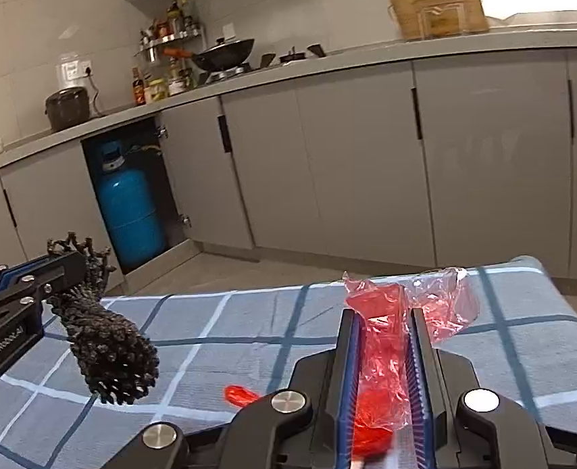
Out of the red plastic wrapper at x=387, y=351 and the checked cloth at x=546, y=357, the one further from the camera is the checked cloth.
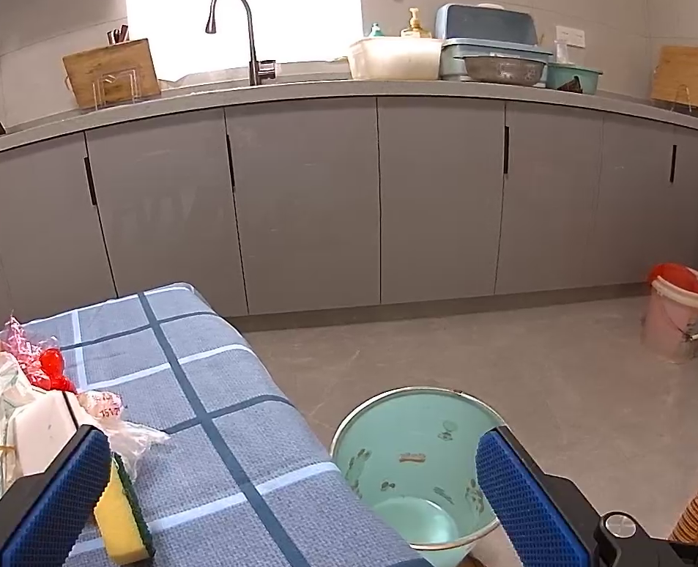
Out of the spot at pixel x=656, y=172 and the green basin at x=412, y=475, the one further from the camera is the spot at pixel x=656, y=172.
